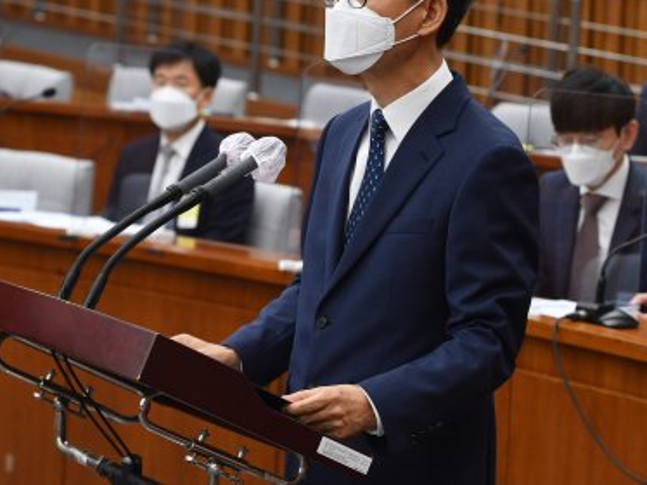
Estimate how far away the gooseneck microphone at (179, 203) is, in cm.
445.3
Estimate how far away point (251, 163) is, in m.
4.410
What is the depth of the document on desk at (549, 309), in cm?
755.1
